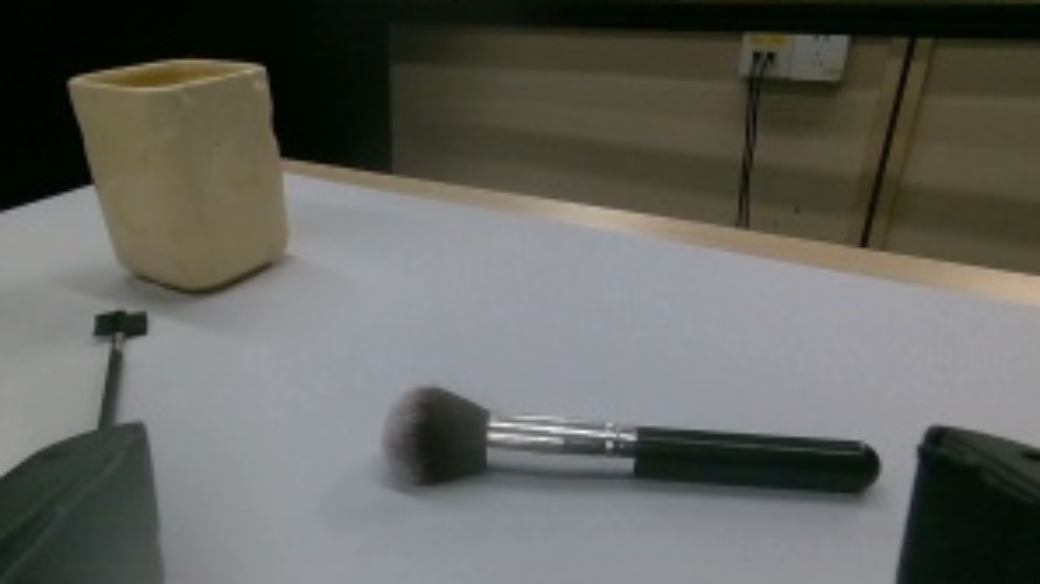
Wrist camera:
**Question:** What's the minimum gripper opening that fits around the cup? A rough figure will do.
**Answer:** roughly 10 centimetres

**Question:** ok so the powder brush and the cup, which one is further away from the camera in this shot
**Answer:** the cup

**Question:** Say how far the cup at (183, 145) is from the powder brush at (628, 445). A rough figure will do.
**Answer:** roughly 27 centimetres

